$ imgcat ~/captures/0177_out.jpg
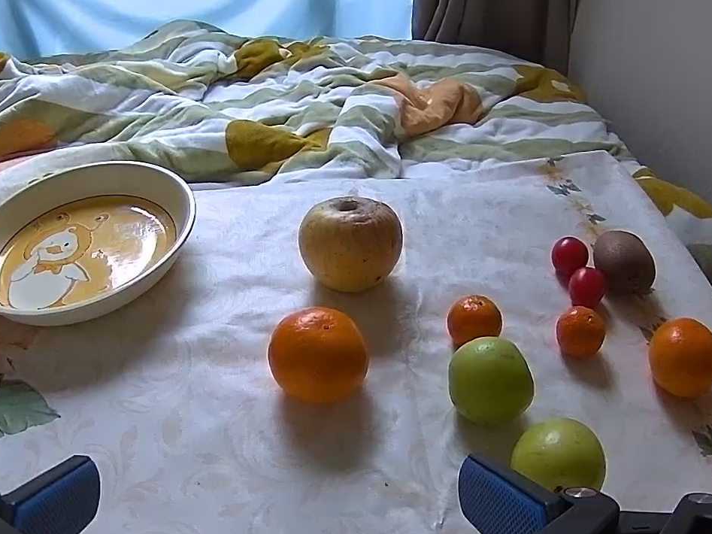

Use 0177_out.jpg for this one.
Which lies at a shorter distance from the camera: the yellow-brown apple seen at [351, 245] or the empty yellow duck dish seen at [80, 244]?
yellow-brown apple
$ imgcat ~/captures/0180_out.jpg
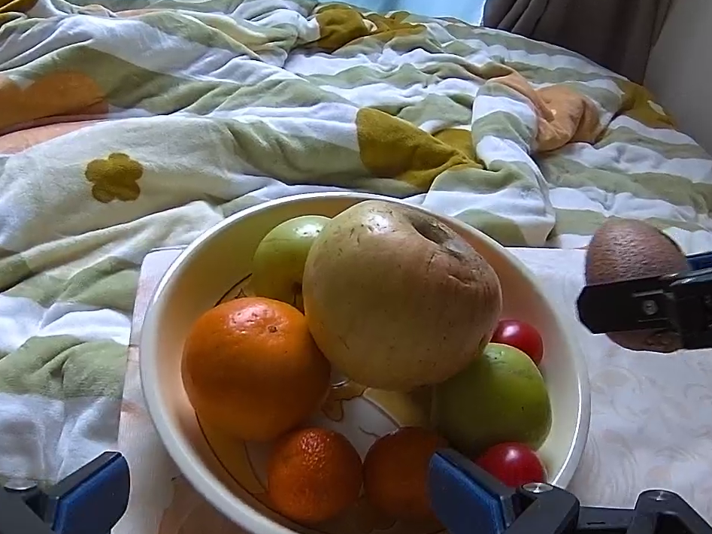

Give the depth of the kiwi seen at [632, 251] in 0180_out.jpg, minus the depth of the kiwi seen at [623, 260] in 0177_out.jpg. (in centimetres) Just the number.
-18.3
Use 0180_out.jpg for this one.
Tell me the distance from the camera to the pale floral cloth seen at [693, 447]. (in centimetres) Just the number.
23.7
